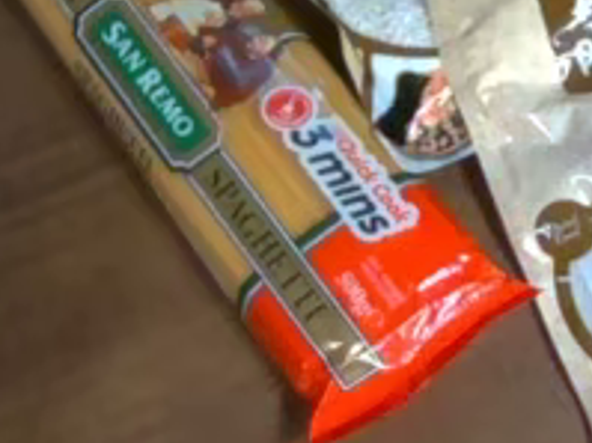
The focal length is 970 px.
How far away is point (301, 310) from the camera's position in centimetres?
35.3

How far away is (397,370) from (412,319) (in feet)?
0.062

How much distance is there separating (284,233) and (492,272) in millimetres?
77

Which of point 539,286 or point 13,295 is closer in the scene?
point 539,286

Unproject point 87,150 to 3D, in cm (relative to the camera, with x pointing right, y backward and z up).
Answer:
(-8.1, -42.6, 2.8)

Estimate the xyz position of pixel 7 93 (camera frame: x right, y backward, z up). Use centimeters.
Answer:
(-11.4, -44.1, 5.2)

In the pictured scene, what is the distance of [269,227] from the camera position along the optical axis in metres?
0.365

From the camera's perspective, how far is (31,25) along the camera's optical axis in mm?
450

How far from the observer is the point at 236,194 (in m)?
0.372

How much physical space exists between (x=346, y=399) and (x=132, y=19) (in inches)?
6.70

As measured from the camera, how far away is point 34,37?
1.471 ft

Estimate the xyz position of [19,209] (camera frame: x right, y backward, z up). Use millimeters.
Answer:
(-105, -422, 4)

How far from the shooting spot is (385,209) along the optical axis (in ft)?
1.180

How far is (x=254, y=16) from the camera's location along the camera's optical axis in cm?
39.8

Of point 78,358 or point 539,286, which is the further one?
point 78,358

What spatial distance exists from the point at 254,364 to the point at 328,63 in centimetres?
12.3

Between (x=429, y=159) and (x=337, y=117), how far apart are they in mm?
38

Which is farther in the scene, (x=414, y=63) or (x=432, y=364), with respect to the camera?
(x=414, y=63)

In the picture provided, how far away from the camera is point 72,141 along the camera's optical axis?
428 mm

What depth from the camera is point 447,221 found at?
0.361 meters

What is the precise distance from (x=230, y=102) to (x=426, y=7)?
89mm
